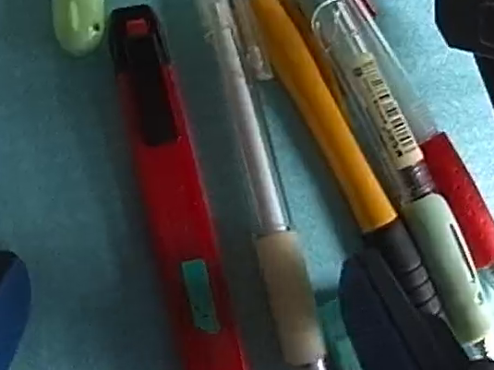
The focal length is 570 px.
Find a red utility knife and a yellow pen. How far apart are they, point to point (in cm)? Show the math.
Red utility knife: at (188, 253), depth ≈ 12.2 cm
Yellow pen: at (318, 115), depth ≈ 14.0 cm
Offset in the image plane ≈ 4.4 cm
Depth offset = 14.0 − 12.2 = 1.8 cm
Distance = √(offset in the image plane² + depth offset²) = √(4.4² + 1.8²) = 4.8 cm
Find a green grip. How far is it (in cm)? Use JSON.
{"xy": [373, 88], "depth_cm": 13.8}
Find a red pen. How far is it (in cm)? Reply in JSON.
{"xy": [455, 180], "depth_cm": 13.4}
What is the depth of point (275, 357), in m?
0.123
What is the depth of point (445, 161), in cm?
13.6
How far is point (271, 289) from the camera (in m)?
0.125
